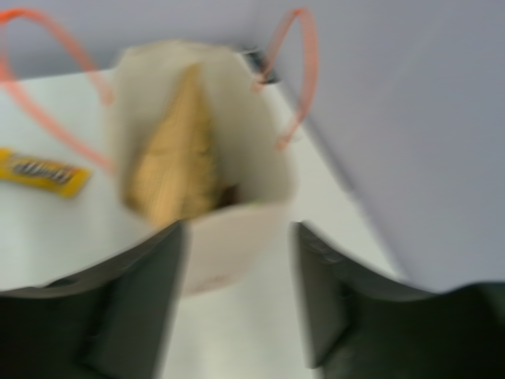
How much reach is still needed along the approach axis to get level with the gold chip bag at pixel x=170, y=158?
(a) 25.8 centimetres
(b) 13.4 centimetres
(b) 13.4 centimetres
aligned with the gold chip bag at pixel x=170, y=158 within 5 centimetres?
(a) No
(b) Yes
(a) No
